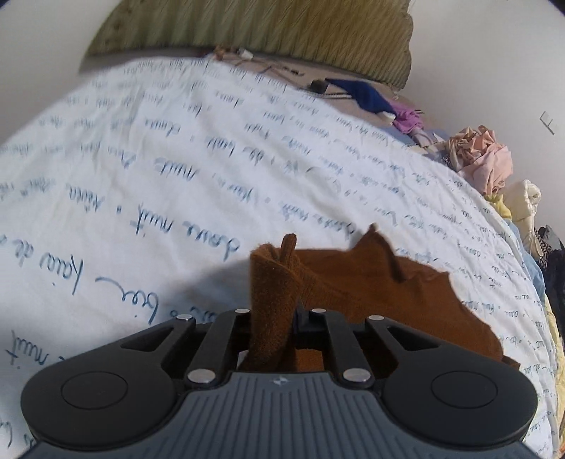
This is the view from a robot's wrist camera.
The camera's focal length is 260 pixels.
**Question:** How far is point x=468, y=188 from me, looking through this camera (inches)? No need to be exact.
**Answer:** Depth: 23 inches.

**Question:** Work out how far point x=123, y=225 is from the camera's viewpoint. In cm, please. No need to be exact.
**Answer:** It's roughly 18 centimetres from the lens.

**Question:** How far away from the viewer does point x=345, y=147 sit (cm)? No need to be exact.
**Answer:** It's roughly 42 centimetres from the lens.

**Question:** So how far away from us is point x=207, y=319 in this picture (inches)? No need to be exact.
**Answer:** Point x=207, y=319 sits about 7 inches away.

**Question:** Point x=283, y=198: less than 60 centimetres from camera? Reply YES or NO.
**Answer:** YES.

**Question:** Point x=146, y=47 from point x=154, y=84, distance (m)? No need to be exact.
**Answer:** I'd say 0.45 metres.

